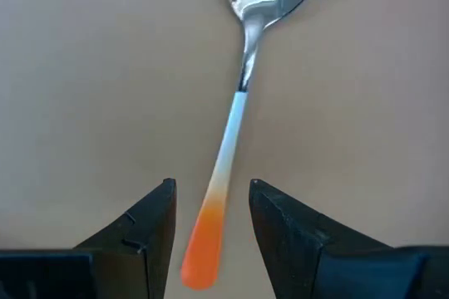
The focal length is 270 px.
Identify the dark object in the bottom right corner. It is one of the gripper's fingers.
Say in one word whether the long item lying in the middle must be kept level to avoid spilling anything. No
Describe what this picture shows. A metal utensil with a white and orange handle lies on a plain tan surface, with two dark gripper fingers at the bottom of the view.
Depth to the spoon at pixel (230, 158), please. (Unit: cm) 13.1 cm.
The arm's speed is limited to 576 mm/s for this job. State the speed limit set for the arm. The arm's speed limit is 576 mm/s.
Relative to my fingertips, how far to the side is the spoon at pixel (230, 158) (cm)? Right 0.7 cm.
